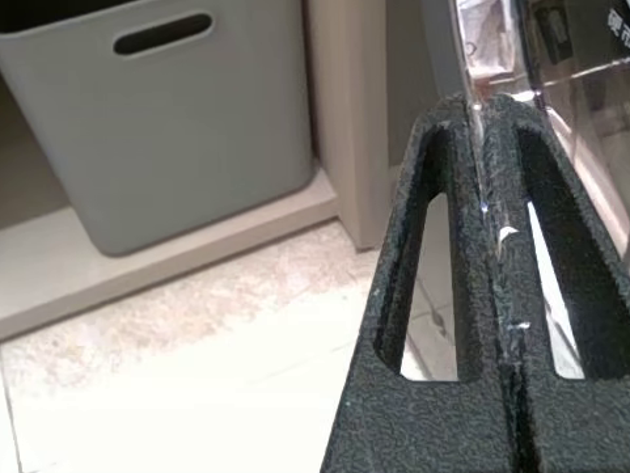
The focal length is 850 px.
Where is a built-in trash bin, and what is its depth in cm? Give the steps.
Location: (159, 142)
Opposite edges: (18, 99), (301, 34)
Apparent size = √((301 − 18)² + (99 − 34)²) = 290 px
Actual size ≈ 23.3 cm
Distance = focal length × actual size ÷ apparent size = 850 × 23.3 ÷ 290 = 68.3 cm
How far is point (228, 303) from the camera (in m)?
0.858
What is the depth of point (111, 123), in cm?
71.1
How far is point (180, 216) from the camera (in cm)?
83.4
